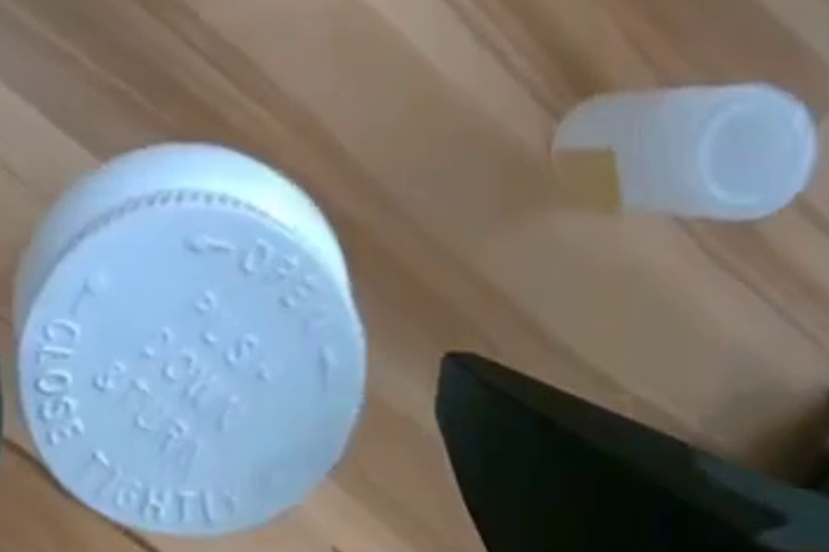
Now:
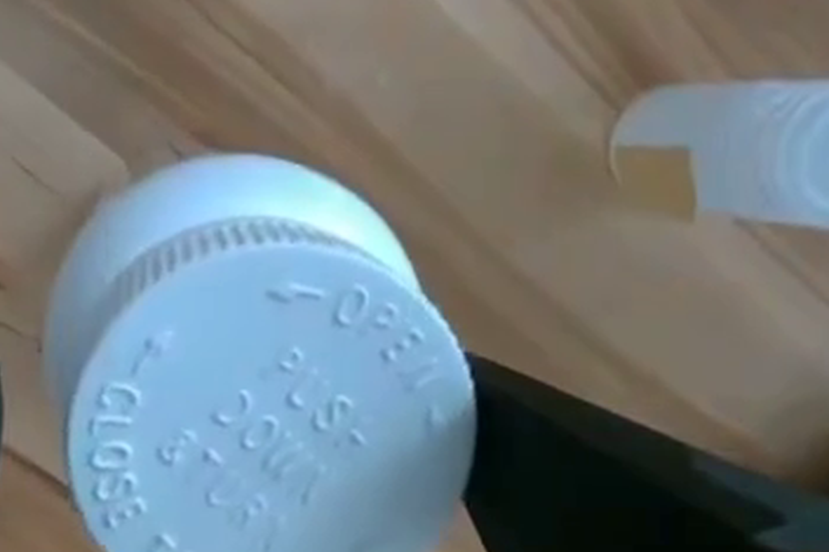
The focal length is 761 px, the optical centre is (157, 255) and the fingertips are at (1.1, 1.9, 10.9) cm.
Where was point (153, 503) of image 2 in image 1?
[89, 425]
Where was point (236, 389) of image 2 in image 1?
[159, 327]
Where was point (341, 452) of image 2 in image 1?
[249, 385]
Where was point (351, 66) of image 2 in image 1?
[307, 77]
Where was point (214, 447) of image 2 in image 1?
[141, 377]
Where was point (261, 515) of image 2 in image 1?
[182, 438]
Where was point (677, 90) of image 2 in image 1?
[608, 98]
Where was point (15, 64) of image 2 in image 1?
[2, 74]
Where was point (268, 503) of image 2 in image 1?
[188, 428]
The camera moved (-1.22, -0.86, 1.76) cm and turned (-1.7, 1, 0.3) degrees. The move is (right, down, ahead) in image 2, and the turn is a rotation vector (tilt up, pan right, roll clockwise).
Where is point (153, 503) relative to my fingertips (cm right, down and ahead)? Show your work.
Same point in image 1: (89, 425)
Lens distortion: small
Corrected for the turn = (89, 425) rotated by (1.7, -1, -0.3) degrees = (77, 402)
Parallax in y = 402 - 503 = -101 px
Pixels from centre = 402 - 255 = 147 px
Depth = (focal length · move down - pixels from centre · move ahead) / parallax = (761 · (-0.86) - 147 · 1.76) / (-101) = (-654.46 - 258.72) / (-101) = -913.18 / (-101) = 9.0 cm
Right of the camera = (x - centre x) · depth / focal length = (153 - 157) · 9.0 / 761 = 0.0 cm
Down from the camera = (y - centre y) · depth / focal length = (503 - 255) · 9.0 / 761 = 2.9 cm
From the fingertips = (right, down, depth) - fingertips = (0.0, 2.9, 9.0) - (1.1, 1.9, 10.9) = (-1.1, 1.0, -1.9) cm
Between the fingers? yes
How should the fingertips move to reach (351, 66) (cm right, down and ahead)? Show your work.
Same point in image 1: (307, 77)
Lens distortion: small
Corrected for the turn = (307, 77) rotated by (1.7, -1, -0.3) degrees = (293, 53)
Parallax in x = 293 - 351 = -58 px
Pixels from centre = 293 - 157 = 136 px
Depth = (focal length · move right - pixels from centre · move ahead) / parallax = (761 · (-1.22) - 136 · 1.76) / (-58) = (-928.42 - 239.36) / (-58) = -1167.78 / (-58) = 20.1 cm
Right of the camera = (x - centre x) · depth / focal length = (351 - 157) · 20.1 / 761 = 5.1 cm
Down from the camera = (y - centre y) · depth / focal length = (66 - 255) · 20.1 / 761 = -5.0 cm
From the fingertips = (right, down, depth) - fingertips = (5.1, -5.0, 20.1) - (1.1, 1.9, 10.9) = (4.0, -6.9, 9.2) cm
Between the fingers? no
